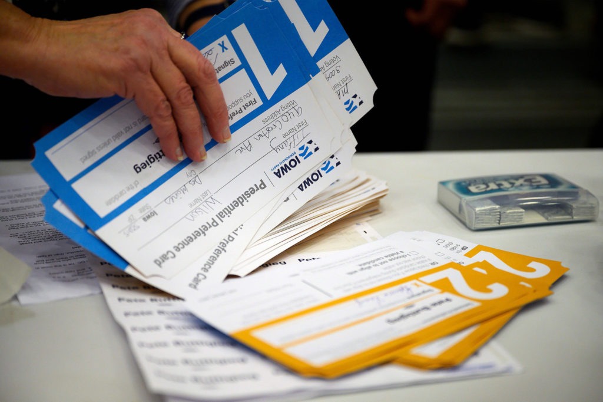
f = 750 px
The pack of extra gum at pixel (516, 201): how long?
0.104 metres.
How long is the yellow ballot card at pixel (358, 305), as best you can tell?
0.174 metres.
